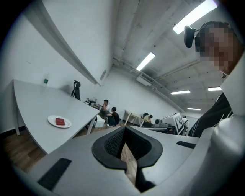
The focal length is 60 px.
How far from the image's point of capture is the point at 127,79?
3.833m

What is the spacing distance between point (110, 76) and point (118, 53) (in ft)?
5.114

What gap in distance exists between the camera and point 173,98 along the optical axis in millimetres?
4136

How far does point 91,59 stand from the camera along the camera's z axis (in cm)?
130.5

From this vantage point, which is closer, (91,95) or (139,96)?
(91,95)

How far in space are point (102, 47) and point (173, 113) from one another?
23.415ft

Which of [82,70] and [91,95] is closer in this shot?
[82,70]

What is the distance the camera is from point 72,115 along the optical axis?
0.439 meters

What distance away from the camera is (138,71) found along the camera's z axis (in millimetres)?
3335

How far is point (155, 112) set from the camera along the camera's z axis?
163.56 inches

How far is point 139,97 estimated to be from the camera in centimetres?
395.4

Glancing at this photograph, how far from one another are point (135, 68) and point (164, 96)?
3.197 metres

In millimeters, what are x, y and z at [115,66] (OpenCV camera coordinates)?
(-569, -2139, 3647)

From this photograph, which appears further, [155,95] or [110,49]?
[155,95]

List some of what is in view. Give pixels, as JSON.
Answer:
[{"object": "meat", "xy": [60, 121]}]

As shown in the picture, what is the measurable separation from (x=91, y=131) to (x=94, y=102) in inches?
33.50

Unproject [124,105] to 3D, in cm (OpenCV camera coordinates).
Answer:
(8.0, 53.0, 375.0)

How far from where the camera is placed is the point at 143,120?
2957mm
